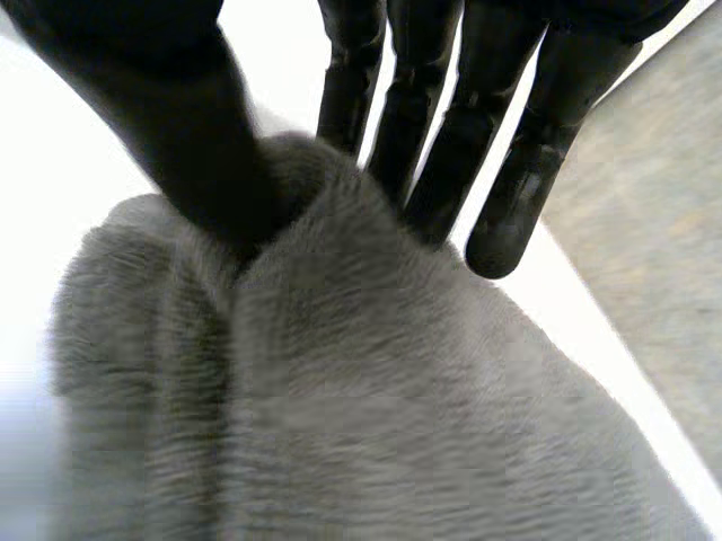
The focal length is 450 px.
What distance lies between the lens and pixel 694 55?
63.3 centimetres

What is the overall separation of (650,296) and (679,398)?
0.13m

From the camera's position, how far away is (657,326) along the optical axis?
571mm

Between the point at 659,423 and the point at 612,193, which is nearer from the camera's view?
the point at 659,423

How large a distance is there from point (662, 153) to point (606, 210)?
104 mm

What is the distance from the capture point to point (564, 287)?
0.57m

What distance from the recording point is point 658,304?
577mm

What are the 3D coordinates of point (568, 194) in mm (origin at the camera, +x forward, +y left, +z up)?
(724, -345, 119)

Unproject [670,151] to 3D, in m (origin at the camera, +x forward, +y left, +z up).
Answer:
(0.620, -0.442, 0.163)

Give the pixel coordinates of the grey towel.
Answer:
(372,418)

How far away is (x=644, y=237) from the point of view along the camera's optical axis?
614mm

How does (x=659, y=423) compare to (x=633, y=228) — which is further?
(x=633, y=228)

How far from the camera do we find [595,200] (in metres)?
0.69

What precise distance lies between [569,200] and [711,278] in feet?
0.77

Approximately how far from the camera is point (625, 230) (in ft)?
2.09

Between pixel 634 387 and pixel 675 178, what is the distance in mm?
303

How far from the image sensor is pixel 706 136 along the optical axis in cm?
58.9
